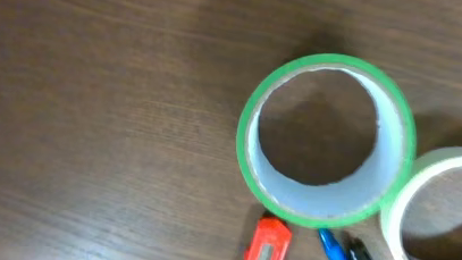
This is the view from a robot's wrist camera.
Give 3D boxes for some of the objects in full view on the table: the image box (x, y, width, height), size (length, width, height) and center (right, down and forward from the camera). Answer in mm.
1. green tape roll: [236, 53, 179, 175]; [89, 87, 54]; [51, 5, 205] mm

